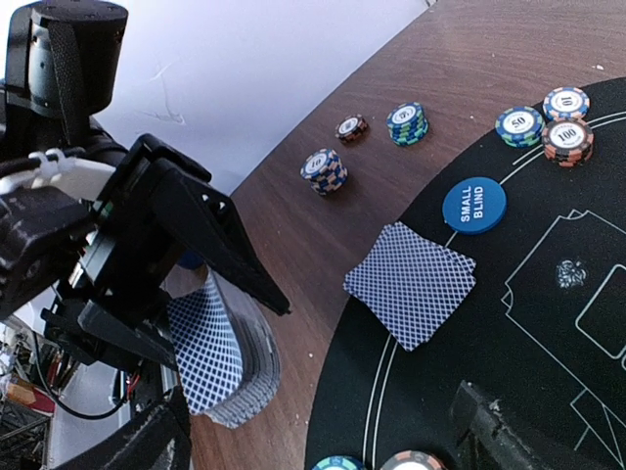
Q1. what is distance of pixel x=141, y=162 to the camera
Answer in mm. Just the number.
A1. 138

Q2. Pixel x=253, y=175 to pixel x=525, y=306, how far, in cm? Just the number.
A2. 41.2

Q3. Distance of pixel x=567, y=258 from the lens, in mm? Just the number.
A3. 156

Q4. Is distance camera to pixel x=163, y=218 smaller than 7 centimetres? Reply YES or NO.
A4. NO.

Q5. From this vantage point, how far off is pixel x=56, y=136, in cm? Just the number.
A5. 14.9

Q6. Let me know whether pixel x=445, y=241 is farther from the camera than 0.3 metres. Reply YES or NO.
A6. NO.

